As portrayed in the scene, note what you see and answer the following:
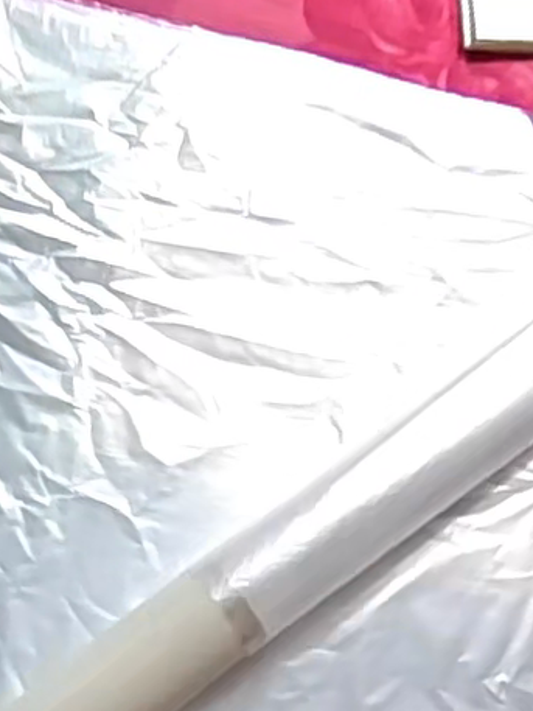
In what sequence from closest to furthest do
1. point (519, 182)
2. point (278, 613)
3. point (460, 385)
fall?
point (278, 613) → point (460, 385) → point (519, 182)

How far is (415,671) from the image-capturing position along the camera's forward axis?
34.7cm

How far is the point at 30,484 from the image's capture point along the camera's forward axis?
1.142 ft

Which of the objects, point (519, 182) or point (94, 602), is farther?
point (519, 182)

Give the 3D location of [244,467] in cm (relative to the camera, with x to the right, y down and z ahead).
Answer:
(-0.9, 4.6, 36.1)

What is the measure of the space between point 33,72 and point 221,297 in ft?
0.396

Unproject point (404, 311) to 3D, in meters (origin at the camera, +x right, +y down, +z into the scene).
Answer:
(0.058, -0.017, 0.384)

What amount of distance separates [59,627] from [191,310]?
13.9 centimetres

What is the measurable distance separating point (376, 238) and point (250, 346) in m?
0.072

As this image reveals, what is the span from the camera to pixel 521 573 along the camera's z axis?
362 millimetres

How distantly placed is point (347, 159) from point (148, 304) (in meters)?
0.105

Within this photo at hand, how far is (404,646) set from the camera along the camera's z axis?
349 mm

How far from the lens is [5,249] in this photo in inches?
14.57

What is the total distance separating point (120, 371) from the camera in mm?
365

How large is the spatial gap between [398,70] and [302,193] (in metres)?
0.071

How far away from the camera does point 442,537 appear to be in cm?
36.2

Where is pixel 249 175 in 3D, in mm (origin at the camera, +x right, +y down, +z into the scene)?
(-7, -73, 390)

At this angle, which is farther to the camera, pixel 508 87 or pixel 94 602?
pixel 508 87

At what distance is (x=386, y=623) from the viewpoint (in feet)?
1.150

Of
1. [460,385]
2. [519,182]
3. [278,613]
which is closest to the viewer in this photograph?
[278,613]

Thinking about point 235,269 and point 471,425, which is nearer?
point 471,425

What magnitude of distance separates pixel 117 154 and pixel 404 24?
13.8 cm

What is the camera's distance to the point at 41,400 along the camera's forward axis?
358mm
